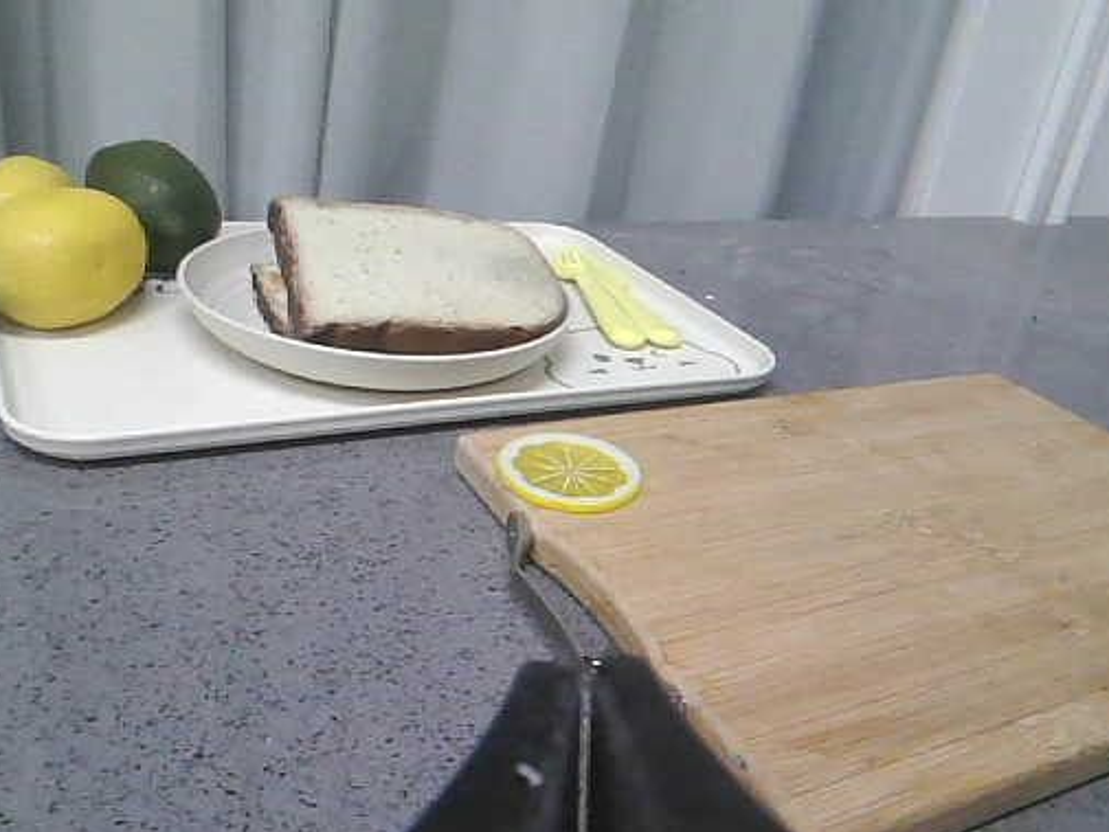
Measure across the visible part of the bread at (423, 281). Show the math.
True size ~ 13.8 cm
Edge pixels: (280, 268), (562, 295)
Size in the image = sqrt((562 - 280)**2 + (295 - 268)**2) = 283 px
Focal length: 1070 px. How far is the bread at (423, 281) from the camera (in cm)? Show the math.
Distance = focal length * true size / size in the image = 1070 * 13.8 / 283 = 52.2 cm
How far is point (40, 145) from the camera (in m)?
0.679
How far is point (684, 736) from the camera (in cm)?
9.9
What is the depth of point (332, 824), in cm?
28.3
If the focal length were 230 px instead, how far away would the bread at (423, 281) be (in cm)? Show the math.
Distance = focal length * true size / size in the image = 230 * 13.8 / 283 = 11.2 cm
